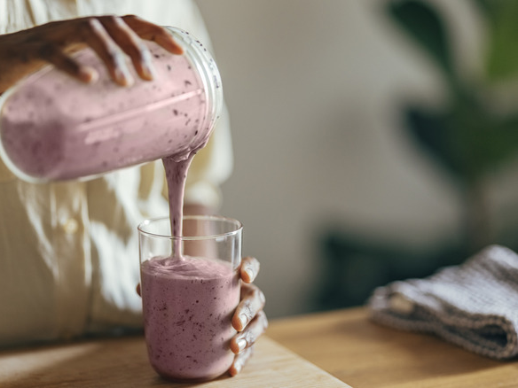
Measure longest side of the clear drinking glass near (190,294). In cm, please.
13.9 cm
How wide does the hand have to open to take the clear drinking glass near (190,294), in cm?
8.2 cm
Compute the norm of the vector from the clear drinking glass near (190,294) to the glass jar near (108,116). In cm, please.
20.8 cm
